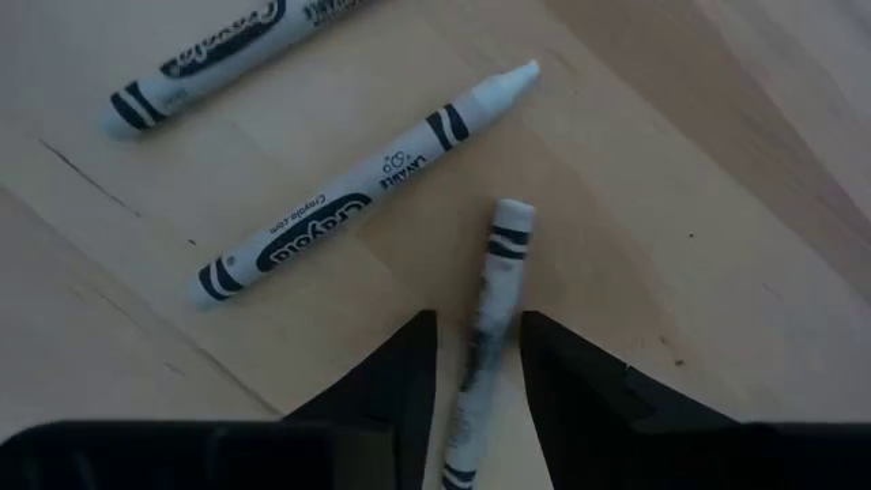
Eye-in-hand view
<question>Would the white crayon at (276, 26) have to move rightward in the picture to reach its centre?</question>
<answer>Yes.</answer>
<question>After rotating this photo by 180 degrees, is the white crayon at (276, 26) to the left or right of the white-tipped crayon at (479, 106)?</question>
<answer>Right.</answer>
